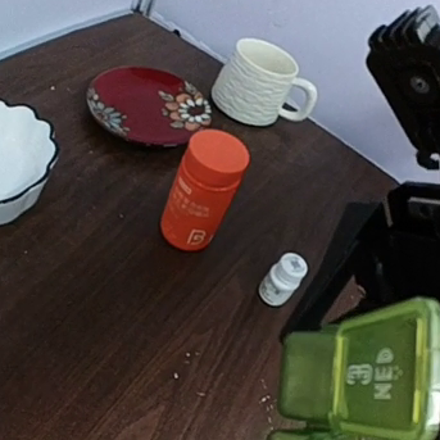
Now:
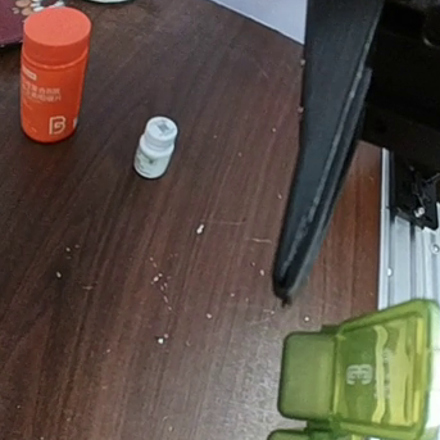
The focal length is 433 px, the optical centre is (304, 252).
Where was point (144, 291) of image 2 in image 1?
[251, 409]
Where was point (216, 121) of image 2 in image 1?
hidden
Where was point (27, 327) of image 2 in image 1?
[138, 416]
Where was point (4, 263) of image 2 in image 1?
[126, 352]
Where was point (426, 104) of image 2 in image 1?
moved
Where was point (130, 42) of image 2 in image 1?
[265, 169]
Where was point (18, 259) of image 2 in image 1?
[140, 352]
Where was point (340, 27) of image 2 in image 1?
moved
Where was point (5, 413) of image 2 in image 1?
out of view
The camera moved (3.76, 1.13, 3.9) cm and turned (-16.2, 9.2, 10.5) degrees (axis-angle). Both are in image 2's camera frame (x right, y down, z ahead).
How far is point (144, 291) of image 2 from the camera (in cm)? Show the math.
Match in image 1: (251, 409)
Lens distortion: too large to triangulate
Depth by eye ≈ 30.9 cm
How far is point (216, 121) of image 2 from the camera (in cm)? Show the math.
Match in image 1: hidden, so can't triangulate
Depth by eye ≈ 42.4 cm
